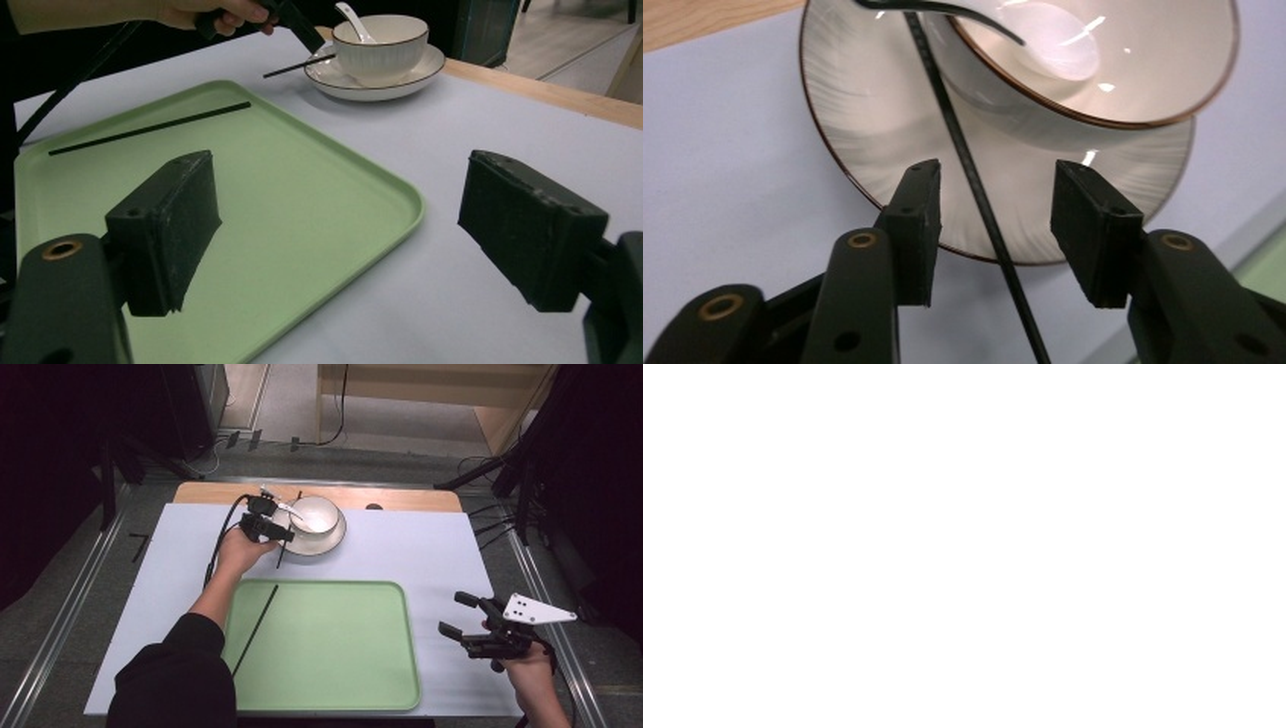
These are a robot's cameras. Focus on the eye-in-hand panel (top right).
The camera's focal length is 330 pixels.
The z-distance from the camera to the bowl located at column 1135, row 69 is 151 millimeters.
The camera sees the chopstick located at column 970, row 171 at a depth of 151 millimeters.
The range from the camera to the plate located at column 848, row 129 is 137 millimeters.
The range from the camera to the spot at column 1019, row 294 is 150 millimeters.
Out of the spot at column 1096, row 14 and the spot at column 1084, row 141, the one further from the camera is the spot at column 1096, row 14.
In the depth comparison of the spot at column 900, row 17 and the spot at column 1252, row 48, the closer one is the spot at column 900, row 17.
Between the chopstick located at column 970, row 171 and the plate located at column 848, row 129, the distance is 55 millimeters.
